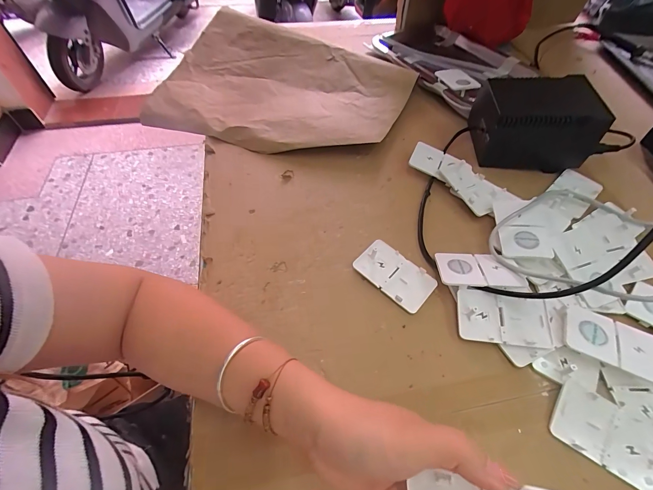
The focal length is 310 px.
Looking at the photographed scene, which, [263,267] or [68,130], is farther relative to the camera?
[68,130]

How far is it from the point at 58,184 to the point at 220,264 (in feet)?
5.712

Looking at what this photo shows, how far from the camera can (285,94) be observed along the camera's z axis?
55.2 centimetres

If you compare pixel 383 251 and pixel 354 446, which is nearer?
pixel 354 446

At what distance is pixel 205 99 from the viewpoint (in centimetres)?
54.4

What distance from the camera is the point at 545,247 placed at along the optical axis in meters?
0.347

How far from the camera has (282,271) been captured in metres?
0.354

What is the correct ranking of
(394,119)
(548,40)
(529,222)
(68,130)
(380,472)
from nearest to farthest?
1. (380,472)
2. (529,222)
3. (394,119)
4. (548,40)
5. (68,130)

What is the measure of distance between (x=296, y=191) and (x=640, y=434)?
0.423 metres

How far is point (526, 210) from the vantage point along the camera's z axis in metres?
0.381

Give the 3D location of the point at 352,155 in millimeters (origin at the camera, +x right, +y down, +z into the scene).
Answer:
(39, -136, 466)

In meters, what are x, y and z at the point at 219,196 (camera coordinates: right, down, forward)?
(-0.145, -0.066, 0.419)

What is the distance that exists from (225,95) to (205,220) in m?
0.289

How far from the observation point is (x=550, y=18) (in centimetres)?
77.5

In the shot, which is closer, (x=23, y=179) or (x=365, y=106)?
(x=365, y=106)

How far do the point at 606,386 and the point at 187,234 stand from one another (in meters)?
1.397

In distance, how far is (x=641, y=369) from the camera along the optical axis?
280 millimetres

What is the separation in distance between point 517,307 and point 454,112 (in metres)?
0.371

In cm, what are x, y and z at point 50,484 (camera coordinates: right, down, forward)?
(-14.5, 12.6, 16.2)

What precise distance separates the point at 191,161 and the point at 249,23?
113.5 cm

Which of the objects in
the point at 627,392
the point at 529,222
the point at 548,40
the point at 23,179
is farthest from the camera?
the point at 23,179

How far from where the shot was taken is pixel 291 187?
431 millimetres

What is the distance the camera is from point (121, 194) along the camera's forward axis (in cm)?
149.9
